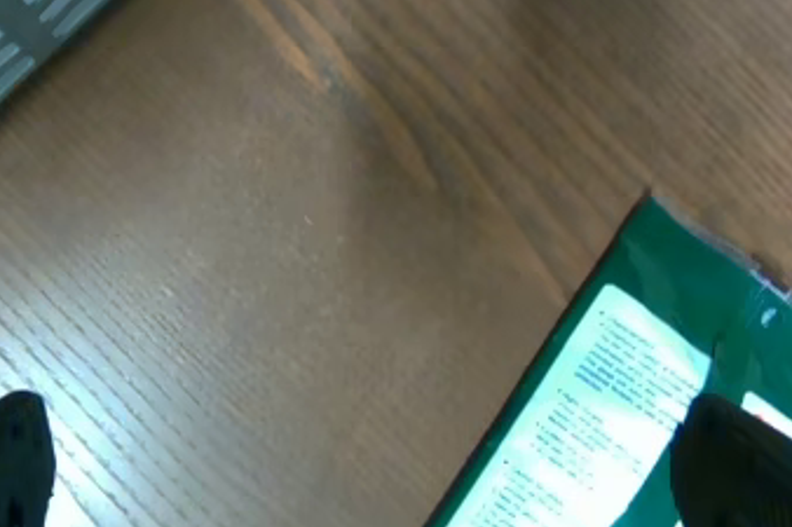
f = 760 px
What is the forward (approach-axis) distance from the jaw tips to the green packet (centimetres)? 17.2 centimeters
In the photo, does the green packet appear to the left of the hand? Yes or no? no
